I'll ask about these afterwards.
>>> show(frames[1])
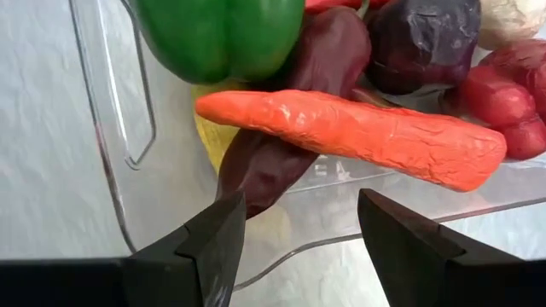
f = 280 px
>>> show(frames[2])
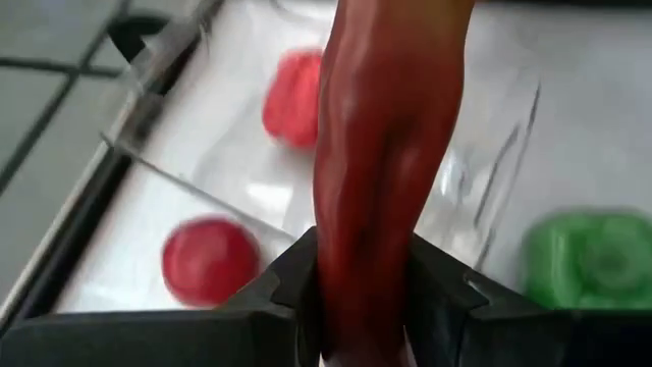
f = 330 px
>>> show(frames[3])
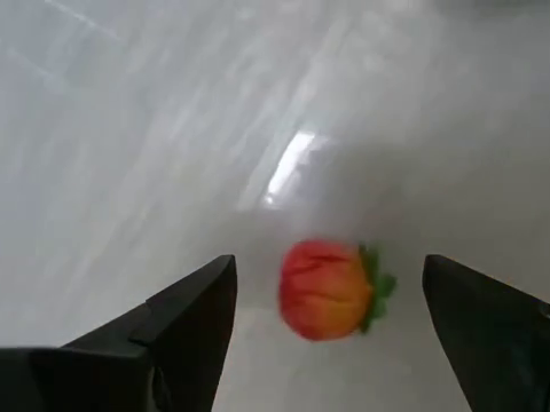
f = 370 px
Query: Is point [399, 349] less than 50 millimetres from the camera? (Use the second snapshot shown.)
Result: Nope
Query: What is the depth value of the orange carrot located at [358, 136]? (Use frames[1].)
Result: 115 millimetres
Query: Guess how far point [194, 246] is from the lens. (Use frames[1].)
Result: 63 millimetres
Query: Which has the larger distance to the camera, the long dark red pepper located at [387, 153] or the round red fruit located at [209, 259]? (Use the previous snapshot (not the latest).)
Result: The round red fruit
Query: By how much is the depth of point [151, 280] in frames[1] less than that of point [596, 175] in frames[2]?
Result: 229 millimetres
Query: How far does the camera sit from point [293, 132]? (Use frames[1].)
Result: 114 millimetres
